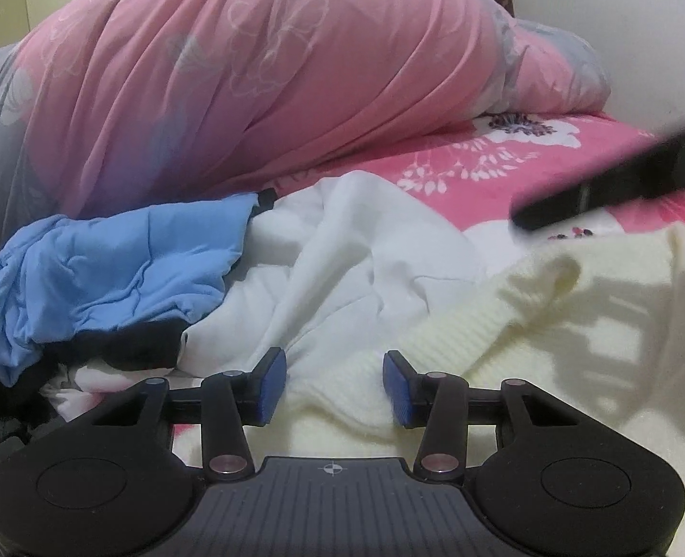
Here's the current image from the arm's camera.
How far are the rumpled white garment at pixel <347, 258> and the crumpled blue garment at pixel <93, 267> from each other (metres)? 0.146m.
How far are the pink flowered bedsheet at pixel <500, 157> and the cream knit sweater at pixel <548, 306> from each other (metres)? 0.282m.
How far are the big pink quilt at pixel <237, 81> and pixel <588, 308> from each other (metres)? 0.304m.
